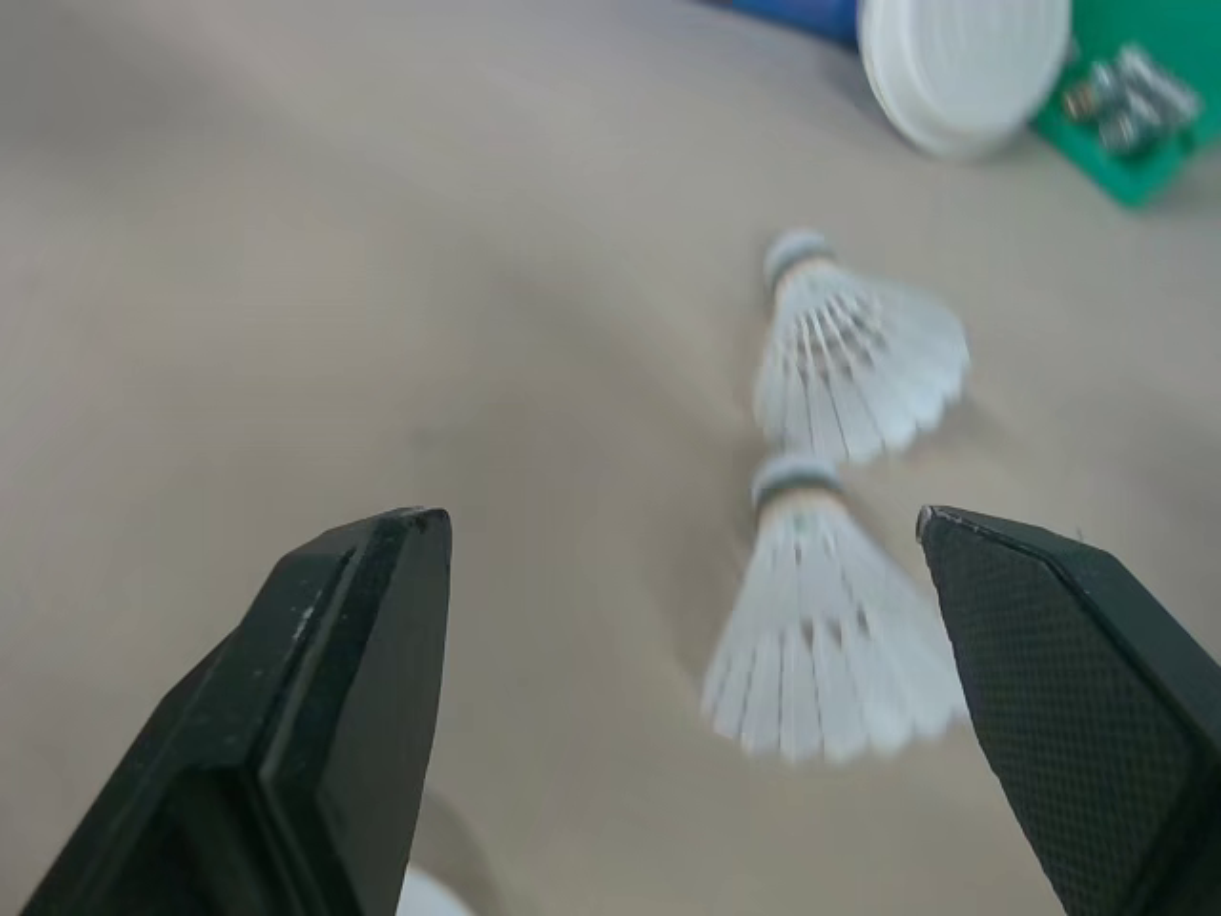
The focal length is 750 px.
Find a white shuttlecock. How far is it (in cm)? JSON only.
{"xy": [867, 357], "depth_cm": 21.8}
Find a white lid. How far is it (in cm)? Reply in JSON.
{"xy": [964, 71], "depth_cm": 30.6}
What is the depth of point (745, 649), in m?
0.177
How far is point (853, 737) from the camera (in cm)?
16.6
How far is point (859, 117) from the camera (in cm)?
31.9
